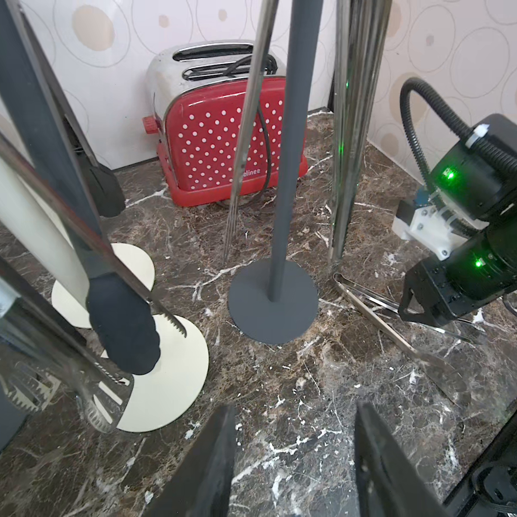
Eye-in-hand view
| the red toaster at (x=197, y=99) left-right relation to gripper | left |
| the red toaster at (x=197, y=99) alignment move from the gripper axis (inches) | 5.4 left, 3.6 up |
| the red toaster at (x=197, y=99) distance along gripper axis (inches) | 15.9 |
